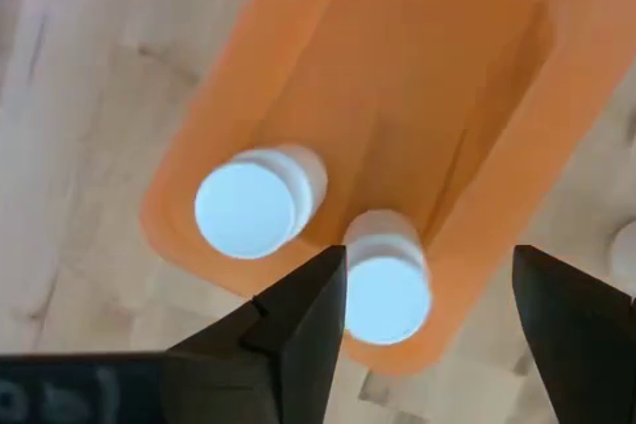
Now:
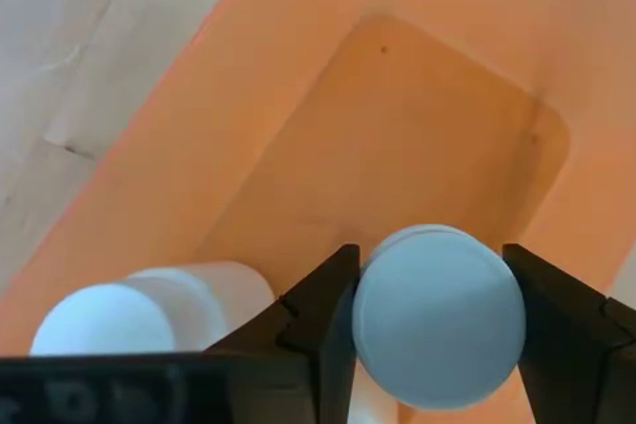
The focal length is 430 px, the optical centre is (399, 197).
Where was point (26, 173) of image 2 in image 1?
[111, 74]
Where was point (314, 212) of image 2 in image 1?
[357, 105]
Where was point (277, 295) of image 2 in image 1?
[331, 171]
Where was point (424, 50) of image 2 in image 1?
out of view
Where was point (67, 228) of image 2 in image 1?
[155, 120]
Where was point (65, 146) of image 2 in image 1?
[138, 49]
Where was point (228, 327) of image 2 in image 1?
[315, 194]
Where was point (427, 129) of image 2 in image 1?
[448, 34]
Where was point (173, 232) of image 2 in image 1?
[243, 122]
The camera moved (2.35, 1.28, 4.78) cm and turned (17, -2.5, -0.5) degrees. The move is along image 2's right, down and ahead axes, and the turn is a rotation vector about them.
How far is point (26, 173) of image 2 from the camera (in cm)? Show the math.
Match in image 1: (111, 74)
Lens distortion: small
Corrected for the turn = (111, 74) rotated by (-17, 2.5, 0.5) degrees = (148, 204)
Shift in x = 148 − 26 = 122 px
Pixels from centre = 148 − 399 = -251 px
Depth = (focal length × move right − pixels from centre × move ahead) / shift = (430 × 2.35 − (-251) × 4.78) / 122 = (1010.5 − (-1199.78)) / 122 = 2210.28 / 122 = 18.1 cm
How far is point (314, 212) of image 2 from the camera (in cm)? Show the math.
Match in image 1: (357, 105)
Lens distortion: small
Corrected for the turn = (357, 105) rotated by (-17, 2.5, 0.5) degrees = (377, 234)
Shift in x = 377 − 314 = 63 px
Pixels from centre = 377 − 399 = -22 px
Depth = (focal length × move right − pixels from centre × move ahead) / shift = (430 × 2.35 − (-22) × 4.78) / 63 = (1010.5 − (-105.16)) / 63 = 1115.66 / 63 = 17.7 cm
